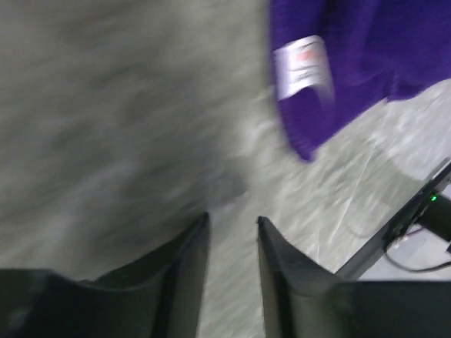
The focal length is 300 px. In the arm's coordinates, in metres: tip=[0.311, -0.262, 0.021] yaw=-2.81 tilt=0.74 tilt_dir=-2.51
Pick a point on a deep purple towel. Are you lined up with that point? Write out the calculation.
Deep purple towel: at (389, 49)
Where the gripper would land, going straight down: (220, 211)
Error right in the picture ≈ 0.076 m
Error up in the picture ≈ 0.072 m
Picture right, in the arm's axes = (cos(yaw), sin(yaw)) = (cos(-2.81), sin(-2.81)) = (-0.946, -0.326)
Picture up, in the arm's axes = (-sin(yaw), cos(yaw)) = (0.326, -0.946)
Move = error right * picture right + error up * picture up = 0.076 * (-0.946, -0.326) + 0.072 * (0.326, -0.946) = (-0.048, -0.093) m
Target = tip + move = (0.311, -0.262) + (-0.048, -0.093) = (0.263, -0.355) m
Length of the move = sqrt((-0.048)^2 + (-0.093)^2) = 0.105 m
Lined up (within 0.02 m)? 0.105 >= 0.02, so no
